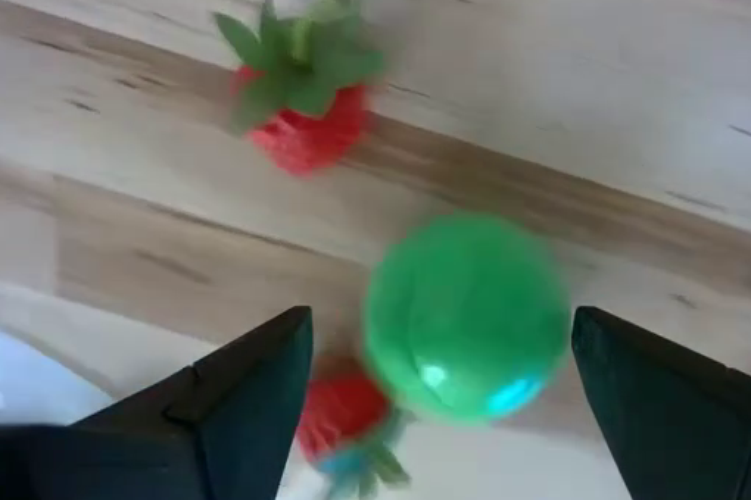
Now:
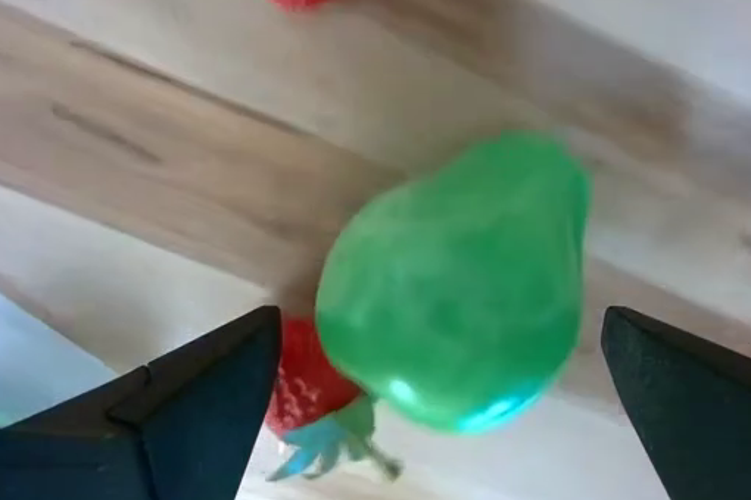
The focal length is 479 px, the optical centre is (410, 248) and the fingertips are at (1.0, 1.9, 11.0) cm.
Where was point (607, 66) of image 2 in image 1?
[543, 185]
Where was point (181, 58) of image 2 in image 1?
[224, 209]
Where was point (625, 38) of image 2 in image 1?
[553, 165]
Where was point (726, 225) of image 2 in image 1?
[663, 289]
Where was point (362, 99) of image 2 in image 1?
[358, 225]
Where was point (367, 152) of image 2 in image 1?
[364, 260]
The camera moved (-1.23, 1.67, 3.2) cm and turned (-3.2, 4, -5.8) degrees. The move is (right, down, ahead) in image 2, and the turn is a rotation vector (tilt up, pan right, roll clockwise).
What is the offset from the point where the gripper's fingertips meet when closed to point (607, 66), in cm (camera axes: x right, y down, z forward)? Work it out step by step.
In image 1: (543, 185)
Lens distortion: small
With the camera's turn undone = (543, 185) rotated by (3.2, -4, 5.8) degrees = (516, 171)
Parallax in y = 171 − 66 = 105 px
Pixels from centre = 171 − 248 = -77 px
Depth = (focal length × move down − pixels from centre × move ahead) ÷ parallax = (479 × 1.67 − (-77) × 3.2) ÷ 105 = (799.93 − (-246.4)) ÷ 105 = 1046.33 ÷ 105 = 10.0 cm
Right of the camera = (x − centre x) × depth ÷ focal length = (607 − 410) × 10.0 ÷ 479 = 4.1 cm
Down from the camera = (y − centre y) × depth ÷ focal length = (66 − 248) × 10.0 ÷ 479 = -3.8 cm
Offset = (right, down, depth) − fingertips = (4.1, -3.8, 10.0) − (1.0, 1.9, 11.0) = (3.1, -5.7, -1.0) cm
Between the fingers? no
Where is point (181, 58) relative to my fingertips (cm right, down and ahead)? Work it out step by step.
In image 1: (224, 209)
Lens distortion: small
With the camera's turn undone = (224, 209) rotated by (3.2, -4, 5.8) degrees = (189, 159)
Parallax in y = 159 − 58 = 101 px
Pixels from centre = 159 − 248 = -89 px
Depth = (focal length × move down − pixels from centre × move ahead) ÷ parallax = (479 × 1.67 − (-89) × 3.2) ÷ 101 = (799.93 − (-284.8)) ÷ 101 = 1084.73 ÷ 101 = 10.7 cm
Right of the camera = (x − centre x) × depth ÷ focal length = (181 − 410) × 10.7 ÷ 479 = -5.1 cm
Down from the camera = (y − centre y) × depth ÷ focal length = (58 − 248) × 10.7 ÷ 479 = -4.2 cm
Offset = (right, down, depth) − fingertips = (-5.1, -4.2, 10.7) − (1.0, 1.9, 11.0) = (-6.1, -6.1, -0.3) cm
Between the fingers? no
